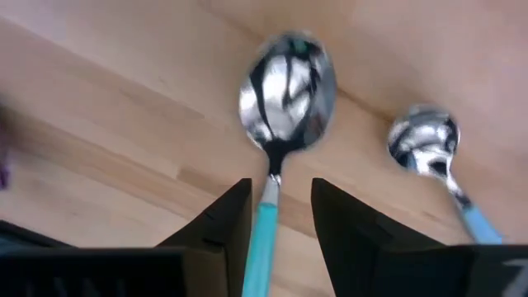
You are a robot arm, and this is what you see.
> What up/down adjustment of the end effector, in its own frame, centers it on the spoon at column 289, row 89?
41 mm up
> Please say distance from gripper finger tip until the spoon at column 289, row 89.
41 mm
